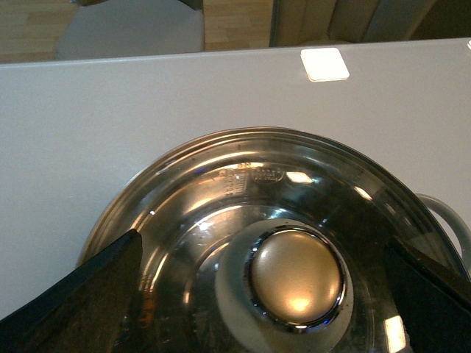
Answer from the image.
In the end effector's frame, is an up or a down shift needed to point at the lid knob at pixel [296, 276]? down
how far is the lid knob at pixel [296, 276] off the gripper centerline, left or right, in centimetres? right: 1.7 centimetres
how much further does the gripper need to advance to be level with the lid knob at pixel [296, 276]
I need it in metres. ~0.011 metres
